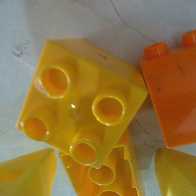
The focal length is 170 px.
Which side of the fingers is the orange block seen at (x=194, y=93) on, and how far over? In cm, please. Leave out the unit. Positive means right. 2.9
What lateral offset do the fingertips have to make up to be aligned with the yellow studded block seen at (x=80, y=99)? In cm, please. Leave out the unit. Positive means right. -0.7
